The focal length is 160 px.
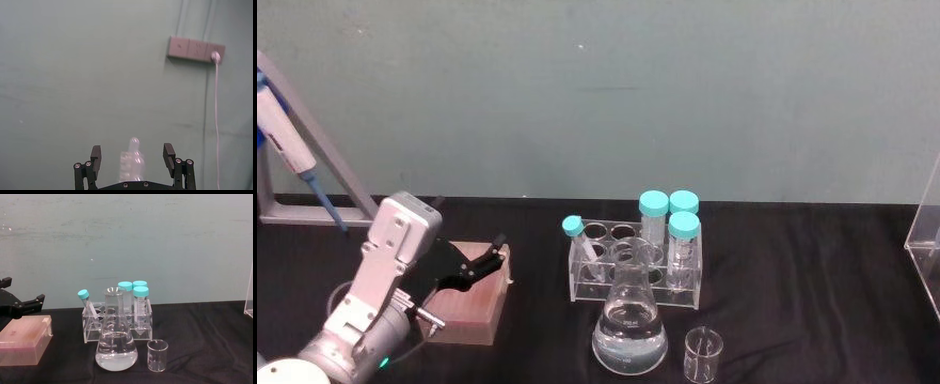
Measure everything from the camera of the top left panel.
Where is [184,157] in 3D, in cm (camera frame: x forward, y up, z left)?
(77.4, -31.4, -29.5)

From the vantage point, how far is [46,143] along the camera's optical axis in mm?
744

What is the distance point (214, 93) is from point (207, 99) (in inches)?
1.84

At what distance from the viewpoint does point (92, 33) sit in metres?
0.695

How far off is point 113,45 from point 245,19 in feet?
2.015

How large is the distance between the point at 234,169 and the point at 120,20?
36.49 inches

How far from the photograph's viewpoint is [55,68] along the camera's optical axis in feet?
2.310

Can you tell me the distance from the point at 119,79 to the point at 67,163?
1.599ft

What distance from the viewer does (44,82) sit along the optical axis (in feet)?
2.327

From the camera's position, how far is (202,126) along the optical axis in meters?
0.758

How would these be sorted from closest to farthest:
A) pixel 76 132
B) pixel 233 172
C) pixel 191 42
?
1. pixel 191 42
2. pixel 76 132
3. pixel 233 172

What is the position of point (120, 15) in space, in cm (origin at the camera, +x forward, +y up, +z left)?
(69.1, 35.5, 2.5)

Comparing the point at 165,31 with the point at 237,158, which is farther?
the point at 237,158

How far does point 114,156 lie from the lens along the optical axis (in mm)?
766

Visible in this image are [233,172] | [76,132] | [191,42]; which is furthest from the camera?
[233,172]

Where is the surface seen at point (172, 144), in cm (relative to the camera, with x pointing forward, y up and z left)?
(76.2, -23.9, -22.7)

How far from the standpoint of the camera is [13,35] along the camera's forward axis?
0.684 metres

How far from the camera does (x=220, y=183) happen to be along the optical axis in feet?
2.640

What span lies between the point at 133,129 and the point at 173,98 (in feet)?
0.793

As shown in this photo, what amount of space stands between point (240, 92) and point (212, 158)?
1.164ft

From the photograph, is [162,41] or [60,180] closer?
[162,41]

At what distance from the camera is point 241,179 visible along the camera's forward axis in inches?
31.71

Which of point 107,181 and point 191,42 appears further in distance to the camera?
point 107,181
